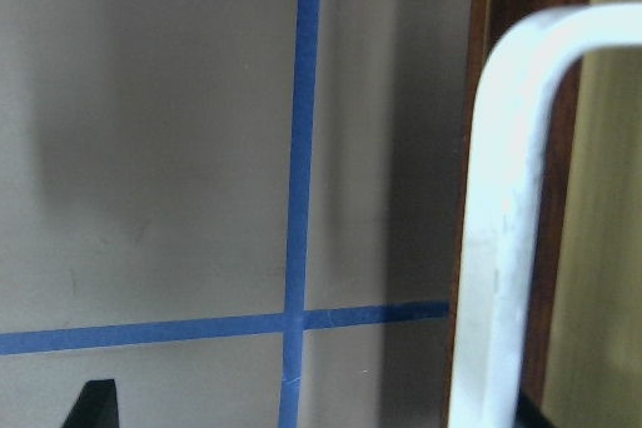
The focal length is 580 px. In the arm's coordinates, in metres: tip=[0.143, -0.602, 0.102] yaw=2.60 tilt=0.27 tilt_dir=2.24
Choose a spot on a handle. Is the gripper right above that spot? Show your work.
Handle: at (493, 254)
Where the gripper would land: (214, 261)
Error right in the image ≈ 0.035 m
Error up in the image ≈ 0.047 m
Image right, in the arm's axes = (cos(yaw), sin(yaw)) = (cos(2.60), sin(2.60)) = (-0.857, 0.516)
Image up, in the arm's axes = (-sin(yaw), cos(yaw)) = (-0.516, -0.857)
Move = error right × image right + error up × image up = 0.035 × (-0.857, 0.516) + 0.047 × (-0.516, -0.857) = (-0.054, -0.022) m
New position = tip + move = (0.143, -0.602) + (-0.054, -0.022) = (0.089, -0.624) m
Length of the move = √((-0.054)² + (-0.022)²) = 0.058 m
Lined up (within 0.02 m)? 0.058 ≥ 0.02, so no
